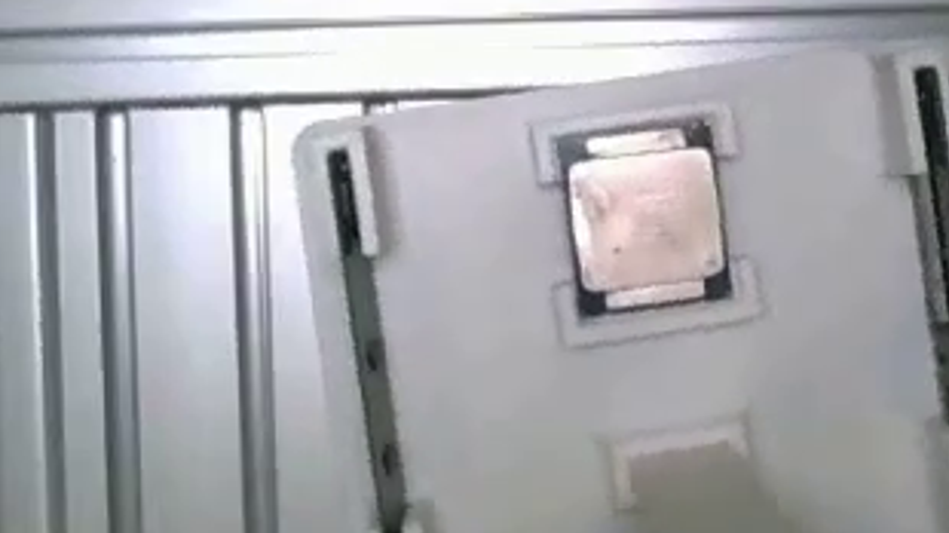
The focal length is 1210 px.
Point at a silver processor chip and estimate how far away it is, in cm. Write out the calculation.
Position in the image: (647, 219)
Edge pixels: (636, 131), (654, 305)
Size in the image = sqrt((654 - 636)^2 + (305 - 131)^2) = 175 px
True size ≈ 5.0 cm
Distance from the camera = focal length * true size / size in the image = 1210 * 5.0 / 175 = 34.6 cm
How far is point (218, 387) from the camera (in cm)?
35.5
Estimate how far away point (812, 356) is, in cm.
36.0
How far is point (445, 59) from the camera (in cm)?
36.3
